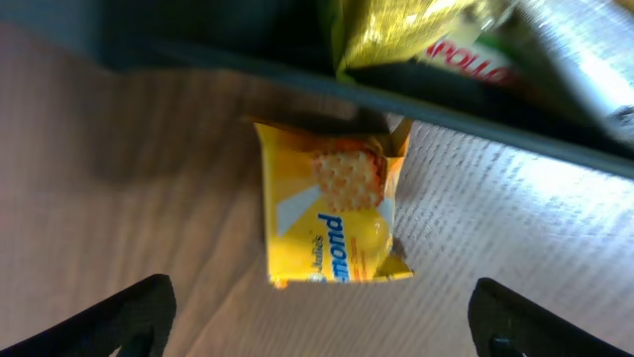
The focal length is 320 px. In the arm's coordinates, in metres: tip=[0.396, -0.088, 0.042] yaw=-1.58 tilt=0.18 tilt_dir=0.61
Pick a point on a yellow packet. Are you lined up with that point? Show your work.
Yellow packet: at (331, 174)
Going straight down, the gripper lands at: (324, 249)
Gap right in the picture: about 0.002 m
Gap up in the picture: about 0.029 m
Picture right, in the arm's axes = (cos(yaw), sin(yaw)) = (cos(-1.58), sin(-1.58)) = (-0.009, -1.000)
Picture up, in the arm's axes = (-sin(yaw), cos(yaw)) = (1.000, -0.009)
Move = gap right * picture right + gap up * picture up = 0.002 * (-0.009, -1.000) + 0.029 * (1.000, -0.009) = (0.029, -0.002) m
Goal = tip + move = (0.396, -0.088) + (0.029, -0.002) = (0.425, -0.090) m
Length of the move = sqrt(0.029^2 + (-0.002)^2) = 0.029 m
Lined up (within 0.02 m)? 0.029 >= 0.02, so no
